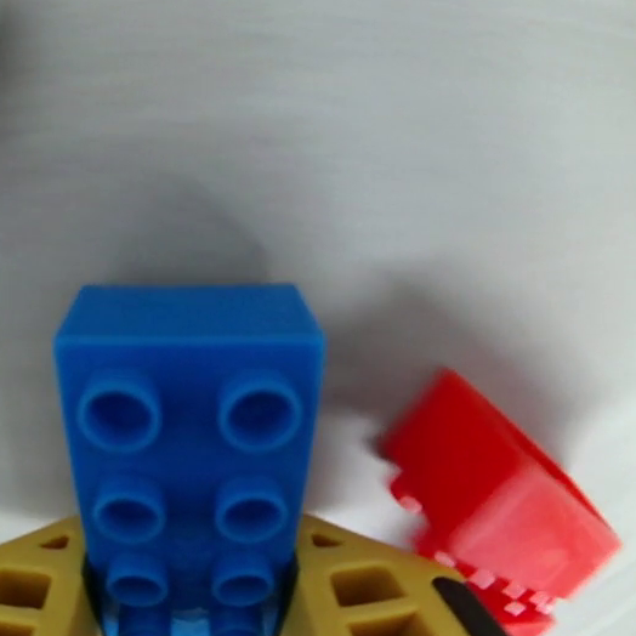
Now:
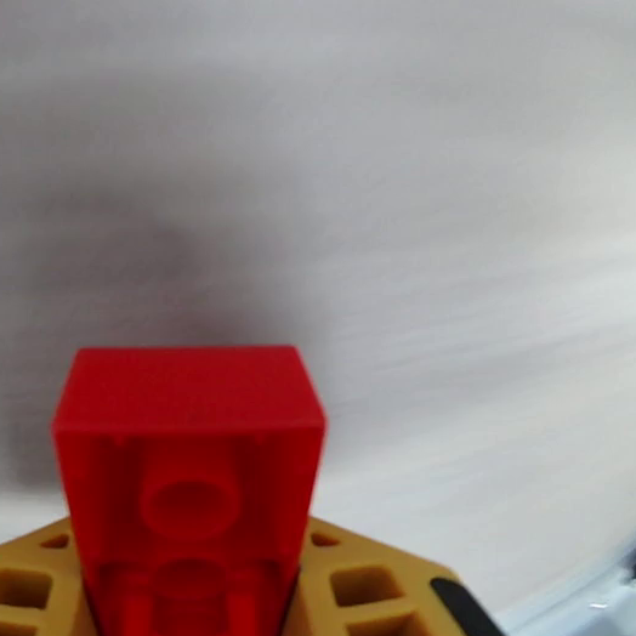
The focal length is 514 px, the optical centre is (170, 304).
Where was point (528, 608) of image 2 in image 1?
out of view
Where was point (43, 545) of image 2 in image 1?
on the gripper
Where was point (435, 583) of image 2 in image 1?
on the gripper
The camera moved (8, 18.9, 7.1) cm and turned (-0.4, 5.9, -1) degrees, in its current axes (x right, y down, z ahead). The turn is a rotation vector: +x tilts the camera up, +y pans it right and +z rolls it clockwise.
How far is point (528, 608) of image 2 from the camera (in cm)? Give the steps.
In image 1: out of view, so can't triangulate
Depth by eye ≈ 15.6 cm
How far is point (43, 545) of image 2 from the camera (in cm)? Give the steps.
In image 1: it moves with the camera, so can't triangulate
Depth by eye ≈ 7.5 cm
